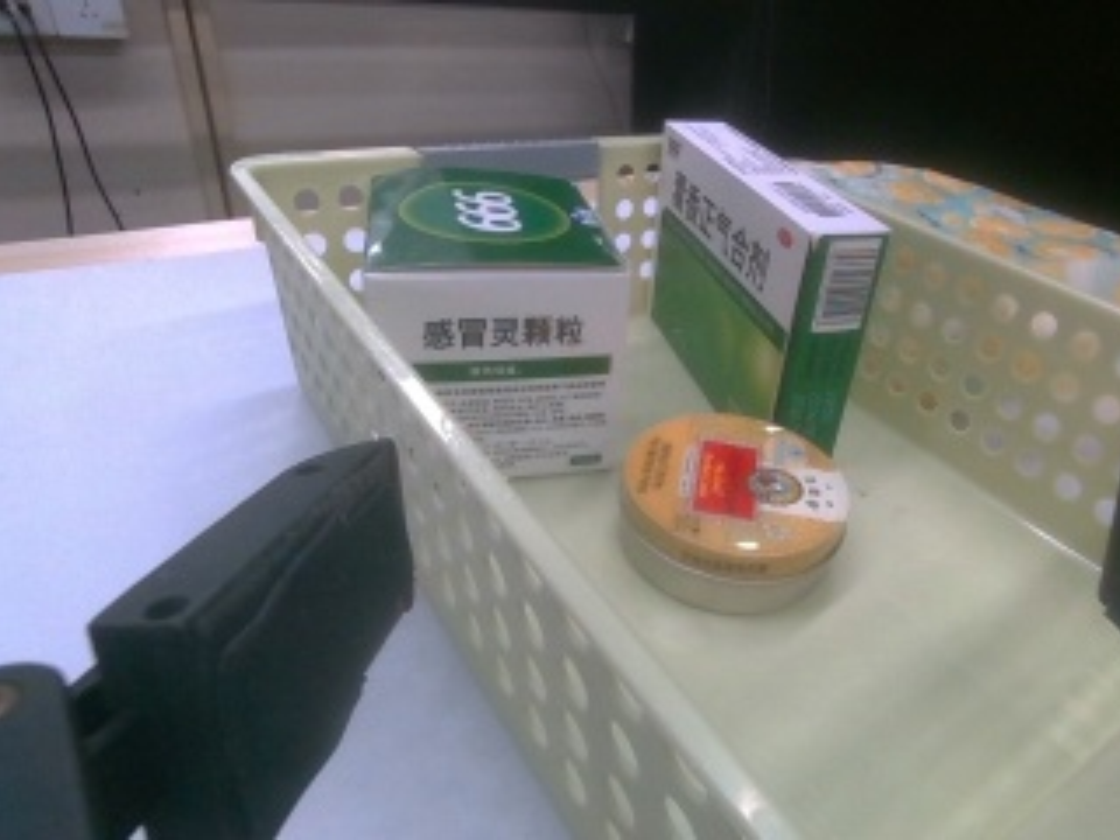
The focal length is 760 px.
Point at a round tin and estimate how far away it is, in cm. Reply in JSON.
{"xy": [733, 488], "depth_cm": 22.7}
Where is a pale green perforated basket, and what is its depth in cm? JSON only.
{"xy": [939, 705], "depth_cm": 20.1}
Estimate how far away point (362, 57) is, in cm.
139.3
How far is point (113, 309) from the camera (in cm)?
32.0
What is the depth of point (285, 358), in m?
0.303
